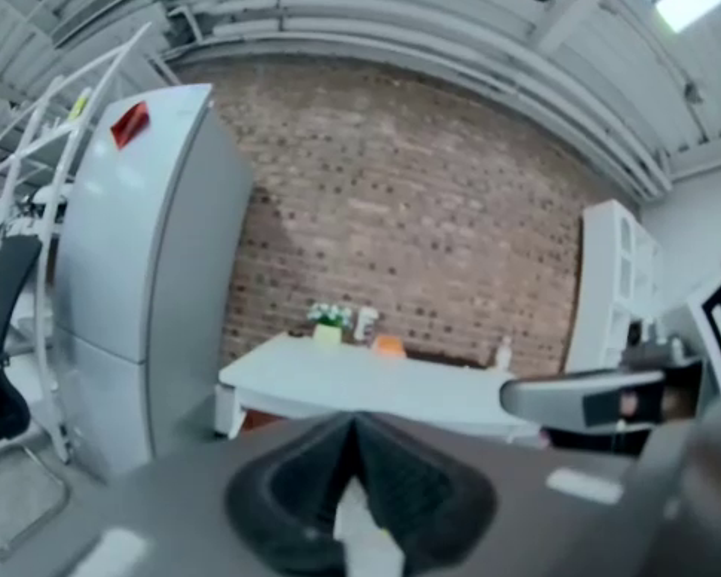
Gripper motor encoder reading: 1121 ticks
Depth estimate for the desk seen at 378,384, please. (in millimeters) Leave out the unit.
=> 630
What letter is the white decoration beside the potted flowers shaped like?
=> The letter E
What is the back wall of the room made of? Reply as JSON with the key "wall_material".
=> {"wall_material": "brick"}
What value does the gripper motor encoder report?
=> 1121 ticks
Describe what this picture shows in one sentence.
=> A wide-angle view from a gripper shows a room with a tall fridge on the left, a white-topped table with a few items along the far wall, and a white shelf unit on the right.
